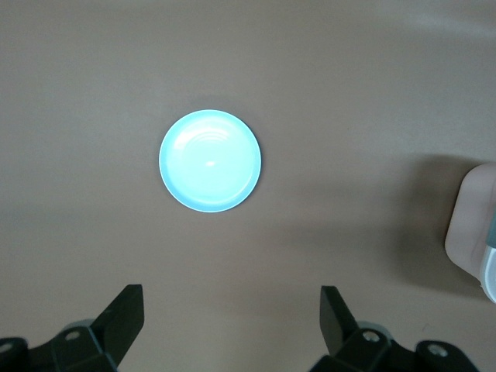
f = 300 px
- distance camera to the blue plate: 554 mm
- width across the blue plate: 185 mm
